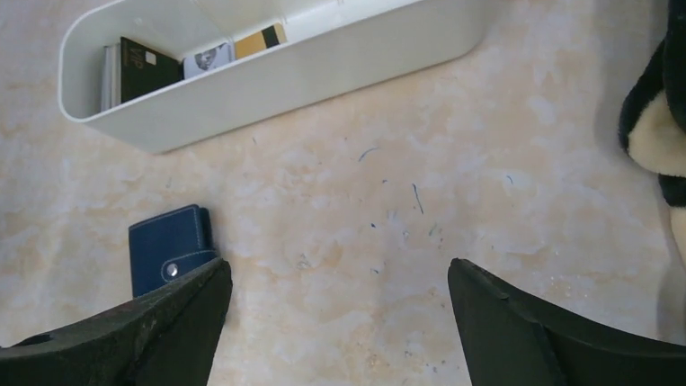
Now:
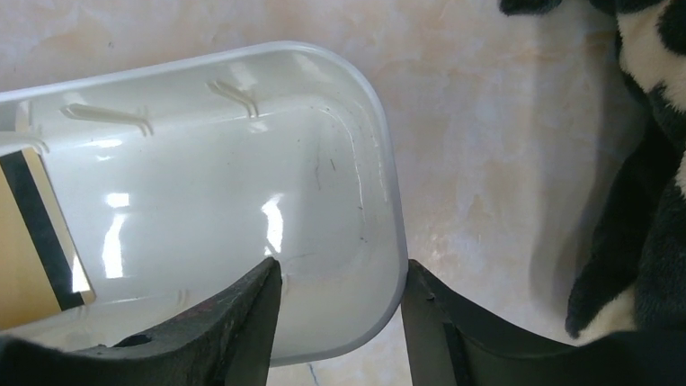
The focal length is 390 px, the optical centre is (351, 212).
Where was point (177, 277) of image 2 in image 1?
[335, 120]
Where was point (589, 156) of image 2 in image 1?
[641, 43]
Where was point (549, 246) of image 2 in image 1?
[610, 105]
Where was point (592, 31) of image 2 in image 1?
out of view
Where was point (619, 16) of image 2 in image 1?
out of view
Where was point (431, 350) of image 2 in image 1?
on the gripper
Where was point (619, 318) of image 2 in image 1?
[658, 117]
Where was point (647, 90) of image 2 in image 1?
out of view
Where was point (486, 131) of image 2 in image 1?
[556, 31]
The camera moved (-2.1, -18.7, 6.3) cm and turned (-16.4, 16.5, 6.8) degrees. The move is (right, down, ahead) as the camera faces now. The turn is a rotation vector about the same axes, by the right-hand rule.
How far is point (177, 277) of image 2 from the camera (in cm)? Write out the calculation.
In image 1: (335, 120)
Lens distortion: small
With the camera's turn undone = (335, 120) rotated by (16.4, -16.5, -6.8) degrees = (187, -11)
Shift in y = -11 - 277 = -288 px
Pixels from centre = -11 - 212 = -223 px
Depth = (focal length · move down - pixels from centre · move ahead) / shift = (390 · (-18.7) - (-223) · 6.3) / (-288) = (-7293 - (-1404.9)) / (-288) = -5888.1 / (-288) = 20.4 cm
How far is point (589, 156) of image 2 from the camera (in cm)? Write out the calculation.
In image 1: (641, 43)
Lens distortion: small
With the camera's turn undone = (641, 43) rotated by (16.4, -16.5, -6.8) degrees = (501, -100)
Shift in y = -100 - 156 = -256 px
Pixels from centre = -100 - 212 = -312 px
Depth = (focal length · move down - pixels from centre · move ahead) / shift = (390 · (-18.7) - (-312) · 6.3) / (-256) = (-7293 - (-1965.6)) / (-256) = -5327.4 / (-256) = 20.8 cm
